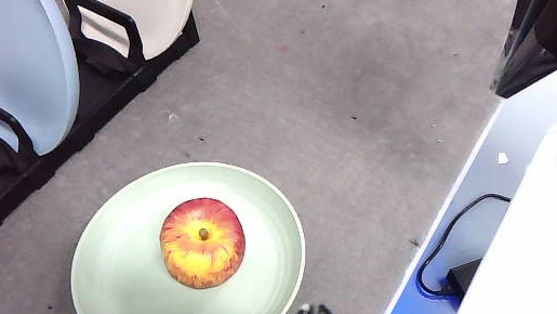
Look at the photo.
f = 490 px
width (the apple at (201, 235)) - 6.7 centimeters.
